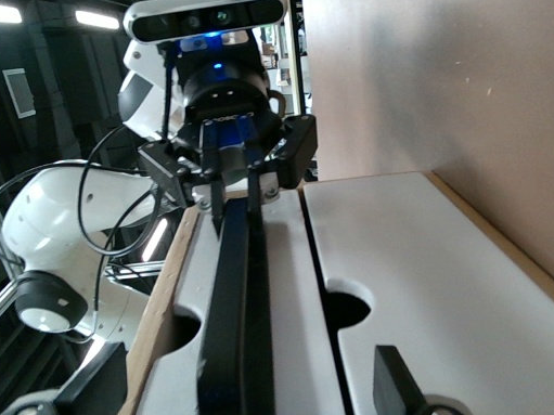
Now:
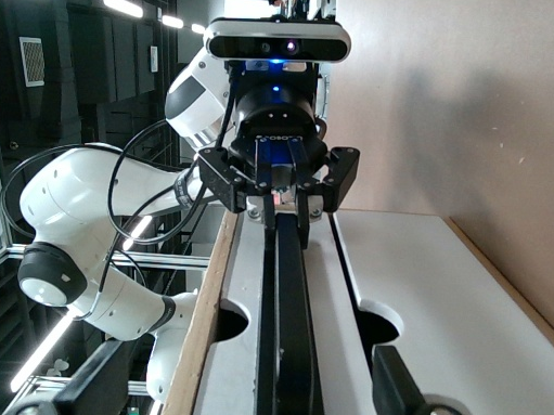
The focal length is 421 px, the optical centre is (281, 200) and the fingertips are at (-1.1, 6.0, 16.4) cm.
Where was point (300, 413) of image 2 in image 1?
out of view
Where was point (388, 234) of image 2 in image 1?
[363, 201]
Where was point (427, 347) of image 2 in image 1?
[404, 323]
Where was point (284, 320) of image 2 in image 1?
[213, 322]
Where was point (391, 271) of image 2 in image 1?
[365, 241]
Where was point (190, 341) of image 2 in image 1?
[131, 360]
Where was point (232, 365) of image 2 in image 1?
[176, 382]
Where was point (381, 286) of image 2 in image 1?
[352, 261]
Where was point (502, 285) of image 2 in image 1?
[492, 238]
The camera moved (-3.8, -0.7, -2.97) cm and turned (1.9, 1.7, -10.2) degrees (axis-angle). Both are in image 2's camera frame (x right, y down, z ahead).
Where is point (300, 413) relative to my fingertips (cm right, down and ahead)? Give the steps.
In image 1: out of view, so can't triangulate
Depth ≈ 15.2 cm
Right of the camera = (x - centre x) · depth / focal length = (300 - 281) · 15.2 / 421 = 0.7 cm
Down from the camera = (y - centre y) · depth / focal length = (413 - 200) · 15.2 / 421 = 7.7 cm
From the fingertips = (right, down, depth) - fingertips = (0.7, 7.7, 15.2) - (-1.1, 6.0, 16.4) = (1.8, 1.7, -1.2) cm
Between the fingers? maybe
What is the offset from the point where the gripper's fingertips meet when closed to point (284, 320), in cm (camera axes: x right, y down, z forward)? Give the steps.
In image 1: (213, 322)
Lens distortion: small
Corrected for the turn = (213, 322) rotated by (-1.9, -1.7, 10.2) degrees = (177, 323)
Disparity in x = 177 - 284 = -107 px
Pixels from centre = 177 - 281 = -104 px
Depth = (focal length · move right - pixels from centre · move ahead) / disparity = (421 · (-3.8) - (-104) · (-2.97)) / (-107) = (-1599.8 - 308.88) / (-107) = -1908.68 / (-107) = 17.8 cm
Right of the camera = (x - centre x) · depth / focal length = (284 - 281) · 17.8 / 421 = 0.1 cm
Down from the camera = (y - centre y) · depth / focal length = (320 - 200) · 17.8 / 421 = 5.1 cm
From the fingertips = (right, down, depth) - fingertips = (0.1, 5.1, 17.8) - (-1.1, 6.0, 16.4) = (1.2, -0.9, 1.4) cm
Between the fingers? no
